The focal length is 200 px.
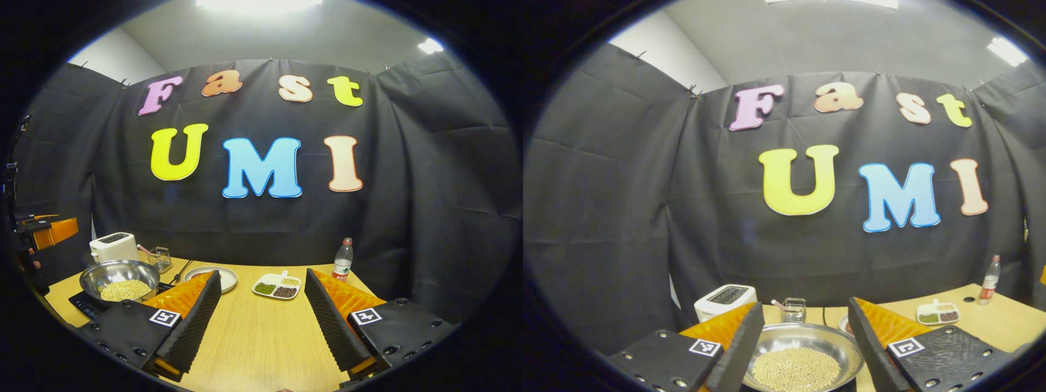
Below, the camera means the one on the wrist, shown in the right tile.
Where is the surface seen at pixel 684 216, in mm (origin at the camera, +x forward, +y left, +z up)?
(888, 509, -107)

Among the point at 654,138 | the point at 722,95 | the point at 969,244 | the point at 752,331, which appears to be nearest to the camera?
the point at 752,331

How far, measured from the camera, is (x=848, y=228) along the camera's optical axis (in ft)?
2.470

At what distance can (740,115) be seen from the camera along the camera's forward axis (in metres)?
0.994

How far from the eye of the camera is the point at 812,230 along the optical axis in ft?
2.556

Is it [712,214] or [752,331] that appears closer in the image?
[752,331]

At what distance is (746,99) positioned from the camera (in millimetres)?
1014

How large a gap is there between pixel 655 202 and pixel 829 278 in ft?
3.060

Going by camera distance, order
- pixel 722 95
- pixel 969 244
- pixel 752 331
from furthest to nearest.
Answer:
pixel 722 95
pixel 969 244
pixel 752 331

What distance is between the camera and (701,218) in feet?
2.868

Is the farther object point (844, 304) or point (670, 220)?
point (670, 220)

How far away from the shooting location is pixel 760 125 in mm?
946

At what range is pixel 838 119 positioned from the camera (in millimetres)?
866

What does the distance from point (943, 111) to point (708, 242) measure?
1.515m

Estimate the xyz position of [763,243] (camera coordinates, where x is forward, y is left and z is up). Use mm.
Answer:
(804, 93, -229)

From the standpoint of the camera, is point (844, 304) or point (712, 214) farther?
point (712, 214)

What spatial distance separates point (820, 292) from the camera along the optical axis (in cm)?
73.2

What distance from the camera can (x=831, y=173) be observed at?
804mm

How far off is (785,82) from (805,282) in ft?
4.102

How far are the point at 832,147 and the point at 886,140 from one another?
26.8 centimetres

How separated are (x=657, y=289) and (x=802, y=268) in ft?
2.431

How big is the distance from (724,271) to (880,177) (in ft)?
2.814

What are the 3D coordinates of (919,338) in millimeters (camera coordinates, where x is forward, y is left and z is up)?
(49, -62, -77)
